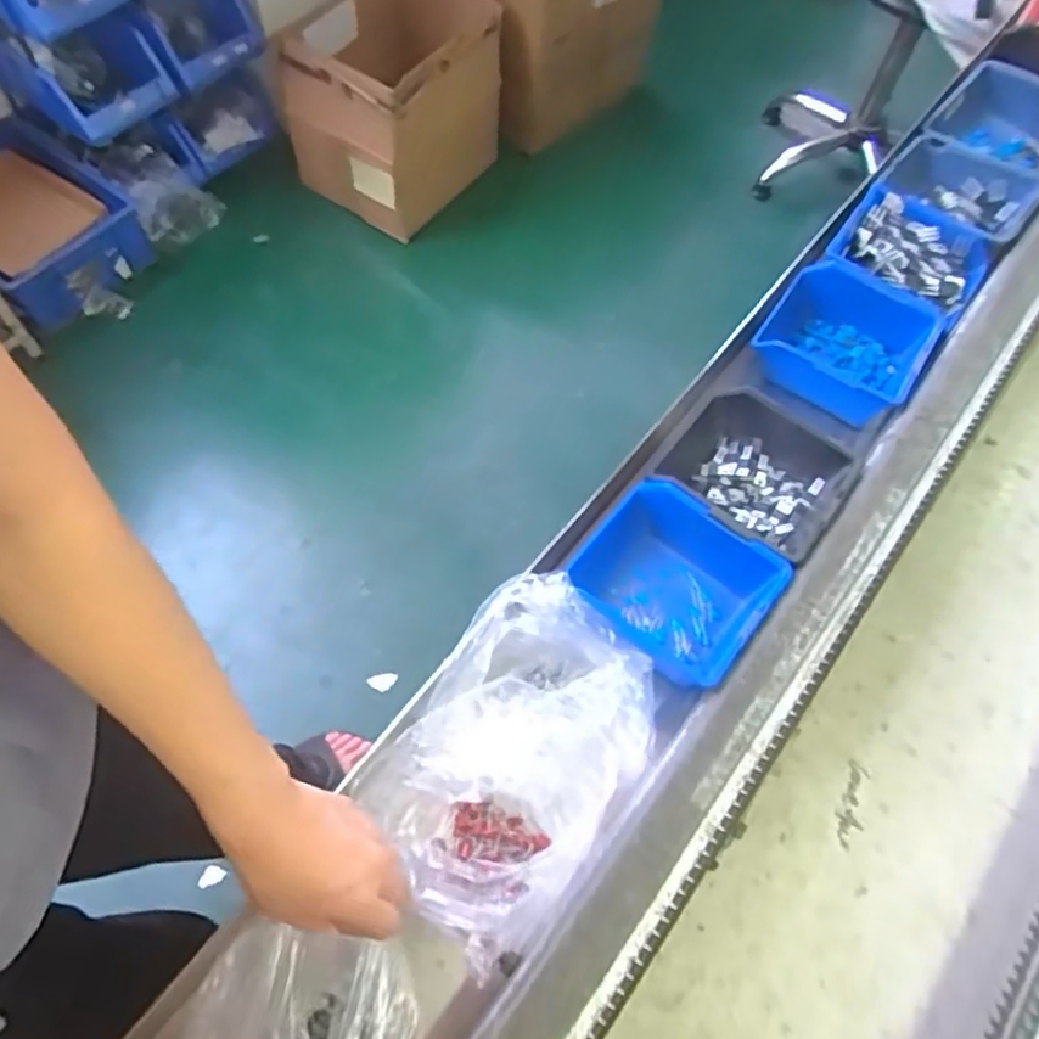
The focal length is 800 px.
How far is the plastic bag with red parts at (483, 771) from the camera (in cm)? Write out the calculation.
Edge pixels: (612, 629), (416, 910)
True size ≈ 22.9 cm
Size in the image = √((612 - 416)² + (910 - 629)²) = 343 px
Depth = focal length · true size / size in the image = 800 · 22.9 / 343 = 53.4 cm
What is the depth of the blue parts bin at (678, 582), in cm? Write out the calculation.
Edge pixels: (596, 528), (752, 636)
True size ≈ 14.3 cm
Size in the image = √((752 - 596)² + (636 - 528)²) = 190 px
Depth = focal length · true size / size in the image = 800 · 14.3 / 190 = 60.2 cm
